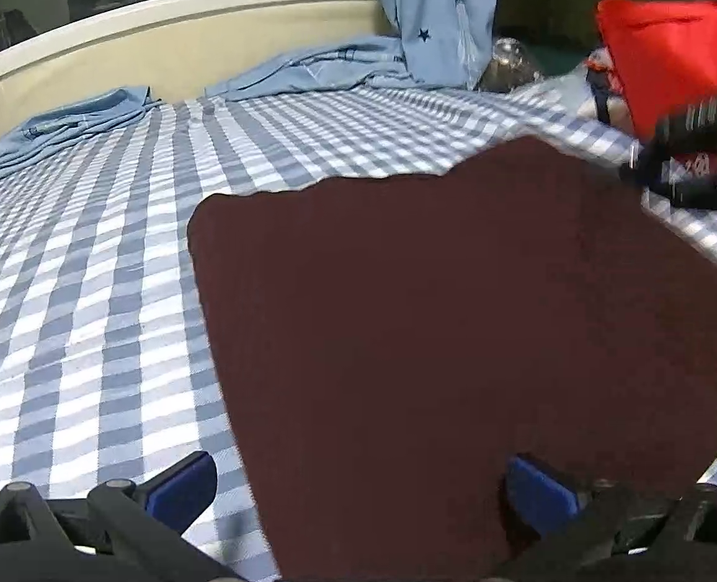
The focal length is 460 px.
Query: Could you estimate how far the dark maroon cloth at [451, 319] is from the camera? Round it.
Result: 21 cm
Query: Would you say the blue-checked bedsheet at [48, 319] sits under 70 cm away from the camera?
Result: Yes
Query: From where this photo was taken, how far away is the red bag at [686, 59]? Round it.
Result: 40 cm
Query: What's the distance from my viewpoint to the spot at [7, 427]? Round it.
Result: 22 cm
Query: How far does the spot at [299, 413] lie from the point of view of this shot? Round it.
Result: 18 cm
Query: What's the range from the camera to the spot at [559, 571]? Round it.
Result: 6 cm
